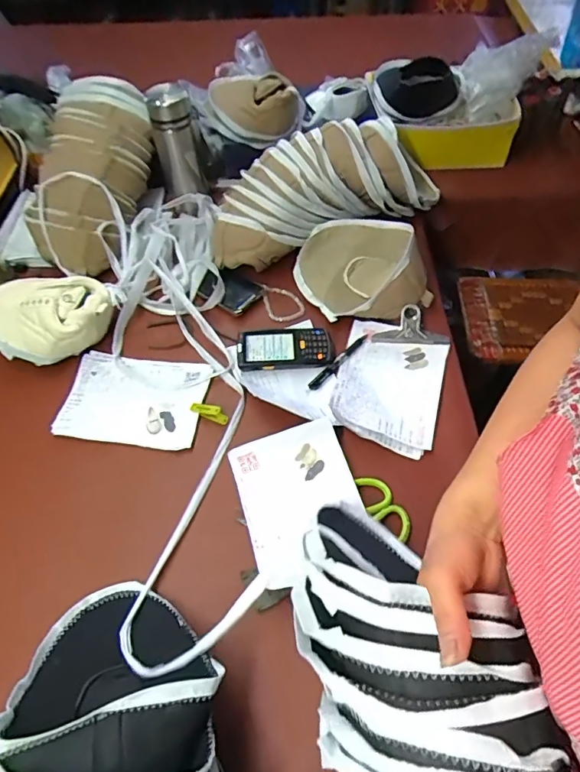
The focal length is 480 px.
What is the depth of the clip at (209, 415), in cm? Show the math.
Edges: (191, 405), (228, 421)
True span across the line of sight: about 5.9 cm
Span in pixels = sqrt((228 - 191)^2 + (421 - 405)^2) = 40 px
Distance from the camera = focal length * true span / span in pixels = 480 * 5.9 / 40 = 70.8 cm
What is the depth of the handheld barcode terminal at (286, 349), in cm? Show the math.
Edges: (237, 351), (333, 346)
True span across the line of sight: about 15.3 cm
Span in pixels = sqrt((333 - 237)^2 + (351 - 346)^2) = 96 px
Distance from the camera = focal length * true span / span in pixels = 480 * 15.3 / 96 = 76.5 cm
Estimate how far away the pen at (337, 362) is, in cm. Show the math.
Edges: (309, 389), (367, 337)
True span across the line of sight: about 12.1 cm
Span in pixels = sqrt((367 - 309)^2 + (389 - 337)^2) = 78 px
Distance from the camera = focal length * true span / span in pixels = 480 * 12.1 / 78 = 74.5 cm
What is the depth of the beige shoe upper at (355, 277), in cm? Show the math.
Edges: (293, 272), (426, 272)
True span across the line of sight: about 22.4 cm
Span in pixels = 426 - 293 = 133 px
Distance from the camera = focal length * true span / span in pixels = 480 * 22.4 / 133 = 80.8 cm
